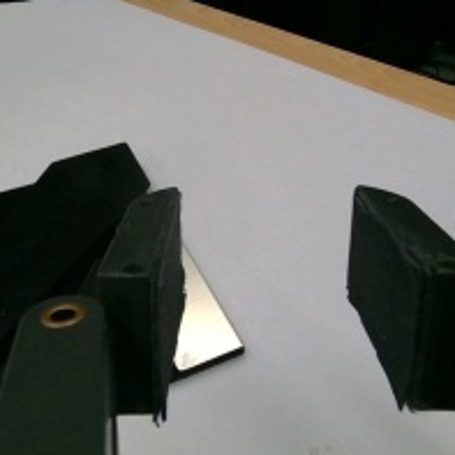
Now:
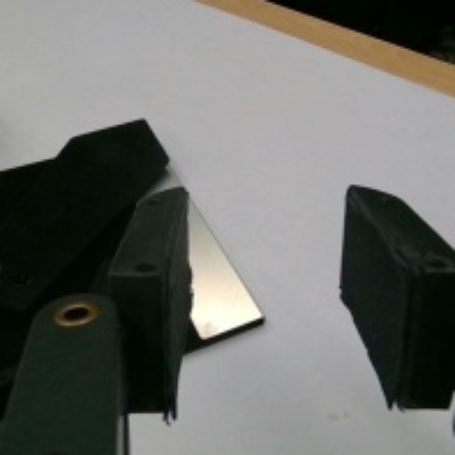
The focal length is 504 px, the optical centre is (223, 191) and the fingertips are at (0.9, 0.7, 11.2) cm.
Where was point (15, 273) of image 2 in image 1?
out of view
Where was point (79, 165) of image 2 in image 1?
[59, 190]
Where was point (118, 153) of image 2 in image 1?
[99, 178]
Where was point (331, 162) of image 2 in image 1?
[316, 184]
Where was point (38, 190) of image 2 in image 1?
[16, 217]
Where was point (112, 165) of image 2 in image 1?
[92, 190]
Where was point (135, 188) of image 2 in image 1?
[114, 213]
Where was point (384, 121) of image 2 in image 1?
[370, 140]
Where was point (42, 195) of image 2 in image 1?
[20, 222]
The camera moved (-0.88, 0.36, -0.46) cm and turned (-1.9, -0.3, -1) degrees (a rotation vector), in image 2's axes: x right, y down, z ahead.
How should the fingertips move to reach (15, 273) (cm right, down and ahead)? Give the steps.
Match in image 1: out of view, so can't triangulate
Depth ≈ 23.4 cm
Right of the camera = (x - centre x) × depth / focal length = (15 - 223) × 23.4 / 504 = -9.7 cm
Down from the camera = (y - centre y) × depth / focal length = (273 - 191) × 23.4 / 504 = 3.8 cm
From the fingertips = (right, down, depth) - fingertips = (-9.7, 3.8, 23.4) - (0.9, 0.7, 11.2) = (-10.6, 3.1, 12.2) cm
If I closed now, would that point be between the fingertips? no
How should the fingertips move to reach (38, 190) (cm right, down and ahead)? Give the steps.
Match in image 1: (16, 217)
Lens distortion: small
Corrected for the turn = (16, 217) rotated by (1.9, 0.3, 1) degrees = (19, 197)
Shift in x = 19 - 38 = -19 px
Pixels from centre = 19 - 223 = -204 px
Depth = (focal length × move right - pixels from centre × move ahead) / shift = (504 × (-0.88) - (-204) × (-0.46)) / (-19) = (-443.52 - 93.84) / (-19) = -537.36 / (-19) = 28.3 cm
Right of the camera = (x - centre x) × depth / focal length = (38 - 223) × 28.3 / 504 = -10.4 cm
Down from the camera = (y - centre y) × depth / focal length = (190 - 191) × 28.3 / 504 = -0.1 cm
From the fingertips = (right, down, depth) - fingertips = (-10.4, -0.1, 28.3) - (0.9, 0.7, 11.2) = (-11.3, -0.8, 17.1) cm
If I closed now, would that point be between the fingertips? no
